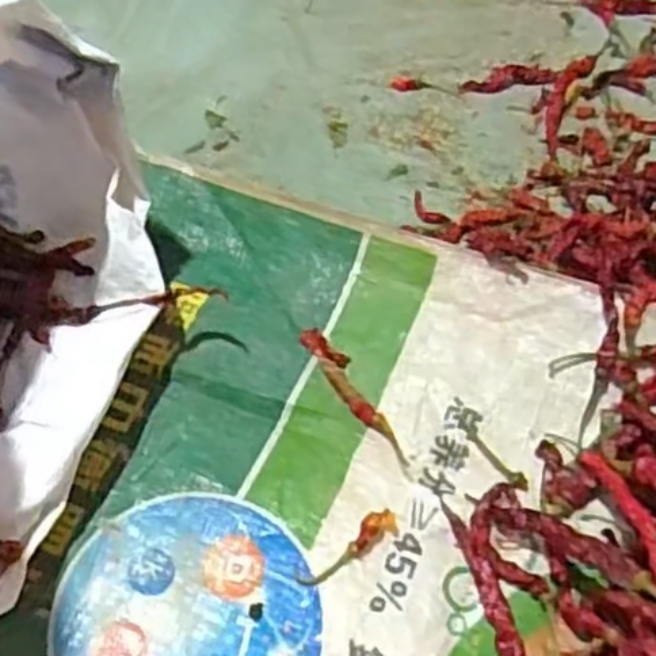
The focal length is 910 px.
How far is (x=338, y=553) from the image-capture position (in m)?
0.504

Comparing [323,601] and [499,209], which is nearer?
[323,601]

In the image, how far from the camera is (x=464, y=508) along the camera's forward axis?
1.680ft

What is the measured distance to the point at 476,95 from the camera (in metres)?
0.737

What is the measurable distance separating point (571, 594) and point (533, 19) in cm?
50.8

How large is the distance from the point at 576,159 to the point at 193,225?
0.294 metres

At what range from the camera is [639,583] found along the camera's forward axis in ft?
1.453

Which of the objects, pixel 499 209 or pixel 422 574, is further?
pixel 499 209

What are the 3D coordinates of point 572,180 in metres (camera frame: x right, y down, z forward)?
(0.181, -0.109, 0.676)

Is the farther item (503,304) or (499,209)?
(499,209)

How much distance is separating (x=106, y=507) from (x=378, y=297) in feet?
0.710

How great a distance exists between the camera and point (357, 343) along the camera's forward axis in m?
0.586

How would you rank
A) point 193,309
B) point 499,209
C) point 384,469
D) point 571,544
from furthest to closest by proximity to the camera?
point 499,209 → point 193,309 → point 384,469 → point 571,544

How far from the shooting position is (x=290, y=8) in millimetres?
797

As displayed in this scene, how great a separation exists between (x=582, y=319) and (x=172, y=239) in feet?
0.895

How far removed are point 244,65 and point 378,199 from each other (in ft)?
0.610

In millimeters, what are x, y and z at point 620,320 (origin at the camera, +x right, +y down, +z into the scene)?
(174, -4, 545)

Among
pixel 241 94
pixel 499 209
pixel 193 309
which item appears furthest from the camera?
pixel 241 94

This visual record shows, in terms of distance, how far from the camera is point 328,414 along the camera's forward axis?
0.552 m

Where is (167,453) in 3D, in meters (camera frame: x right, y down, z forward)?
(-0.096, 0.075, 0.541)

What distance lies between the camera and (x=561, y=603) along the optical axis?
48.1cm

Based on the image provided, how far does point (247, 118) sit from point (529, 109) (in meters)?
0.222

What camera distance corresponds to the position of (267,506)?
52.2cm
